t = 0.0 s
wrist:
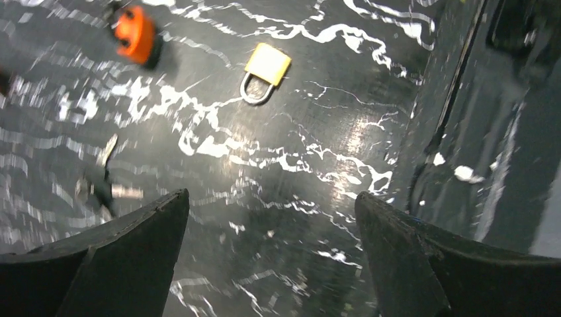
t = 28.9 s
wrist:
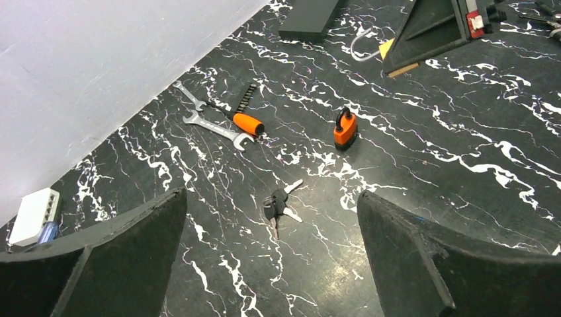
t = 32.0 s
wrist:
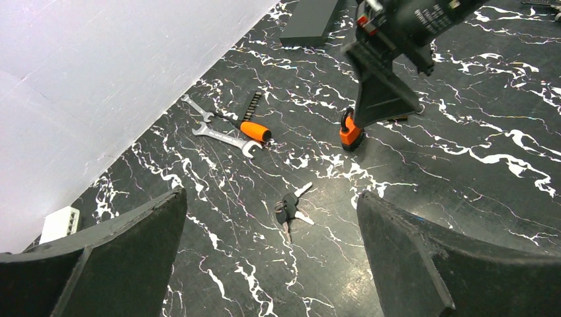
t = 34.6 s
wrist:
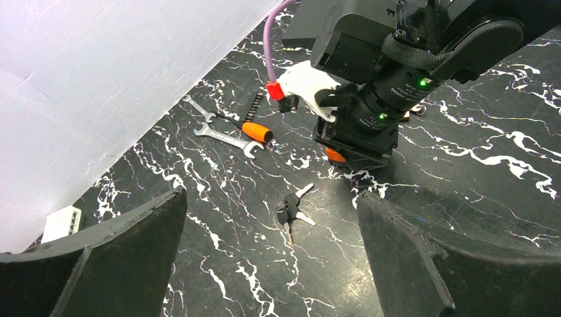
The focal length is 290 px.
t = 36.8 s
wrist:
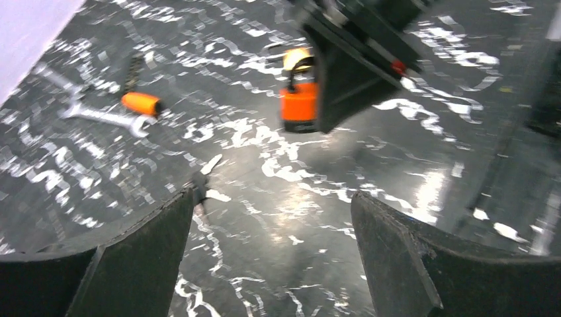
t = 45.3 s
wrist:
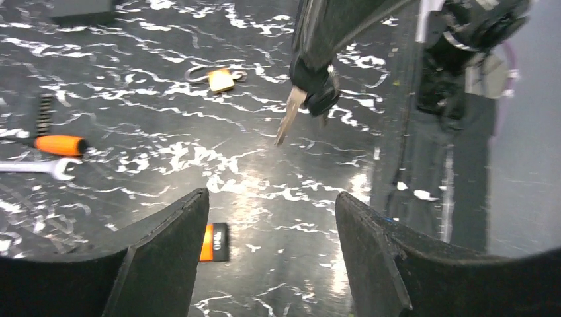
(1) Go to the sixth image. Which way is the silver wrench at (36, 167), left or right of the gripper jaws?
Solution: Left, no doubt.
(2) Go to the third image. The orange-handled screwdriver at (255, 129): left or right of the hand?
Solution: The orange-handled screwdriver at (255, 129)? left.
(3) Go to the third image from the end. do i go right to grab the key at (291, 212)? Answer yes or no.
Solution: yes
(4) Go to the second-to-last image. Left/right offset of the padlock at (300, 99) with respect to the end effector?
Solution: About 2.3 cm right.
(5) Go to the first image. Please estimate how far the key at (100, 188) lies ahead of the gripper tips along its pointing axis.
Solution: Estimated 8.3 cm.
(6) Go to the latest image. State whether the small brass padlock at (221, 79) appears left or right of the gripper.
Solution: My answer: left.
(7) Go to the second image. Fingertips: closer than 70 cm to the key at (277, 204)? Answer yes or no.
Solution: yes
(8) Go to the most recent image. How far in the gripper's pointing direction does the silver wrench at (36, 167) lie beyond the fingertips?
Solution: About 16.5 cm along the axis.
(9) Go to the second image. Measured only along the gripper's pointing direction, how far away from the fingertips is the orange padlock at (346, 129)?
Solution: 22.1 cm from the fingertips.
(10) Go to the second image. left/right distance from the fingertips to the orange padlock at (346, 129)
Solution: Roughly 10.6 cm right for the orange padlock at (346, 129).
